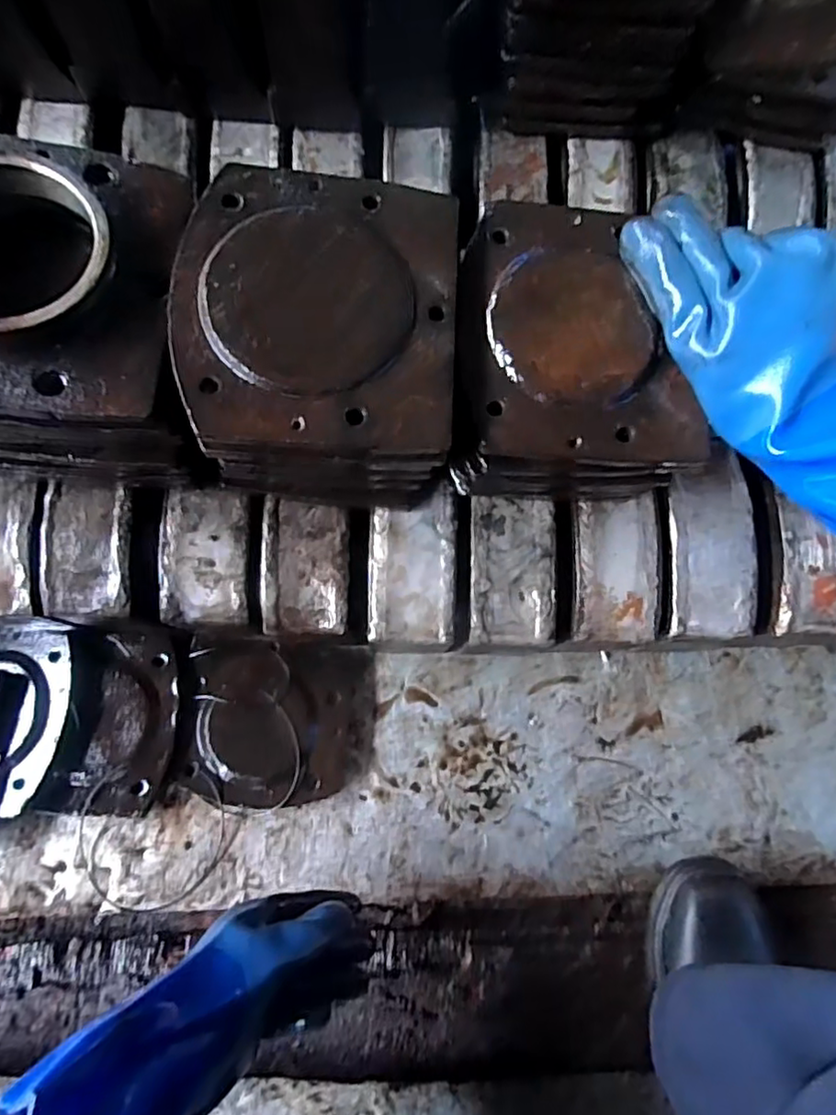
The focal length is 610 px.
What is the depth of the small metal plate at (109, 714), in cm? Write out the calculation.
Opposite edges: (140, 623), (93, 815)
Physical size ≈ 17.5 cm
Apparent size = √((140 − 93)² + (815 − 623)²) = 198 px
Distance = focal length × physical size ÷ apparent size = 610 × 17.5 ÷ 198 = 53.9 cm
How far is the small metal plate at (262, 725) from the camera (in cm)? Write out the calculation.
Opposite edges: (182, 723), (372, 723)
Physical size ≈ 17.3 cm
Apparent size = 372 − 182 = 190 px
Distance = focal length × physical size ÷ apparent size = 610 × 17.3 ÷ 190 = 55.5 cm
